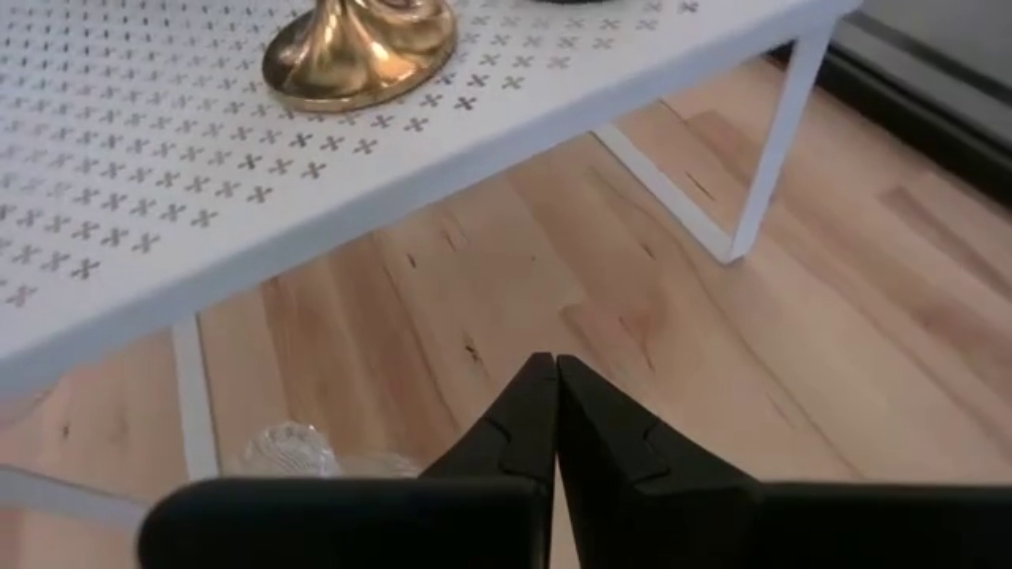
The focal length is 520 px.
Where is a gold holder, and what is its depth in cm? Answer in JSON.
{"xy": [359, 49], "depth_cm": 15.3}
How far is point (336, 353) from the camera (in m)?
0.288
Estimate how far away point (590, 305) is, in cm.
28.4
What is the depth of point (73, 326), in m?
0.123
